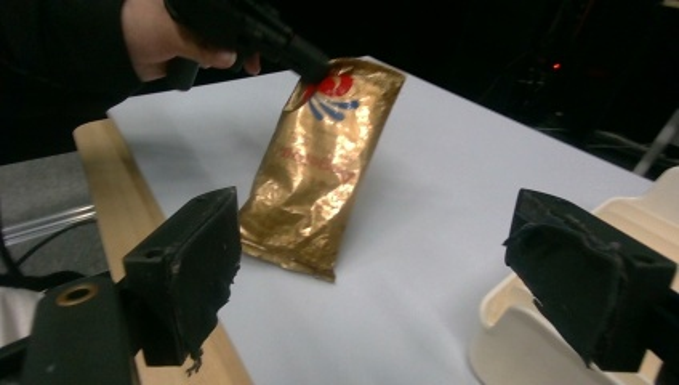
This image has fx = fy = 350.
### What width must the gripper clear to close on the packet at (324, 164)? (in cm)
8.6 centimetres

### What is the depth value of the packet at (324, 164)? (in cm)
29.6 centimetres

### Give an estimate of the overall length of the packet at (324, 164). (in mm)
187 millimetres

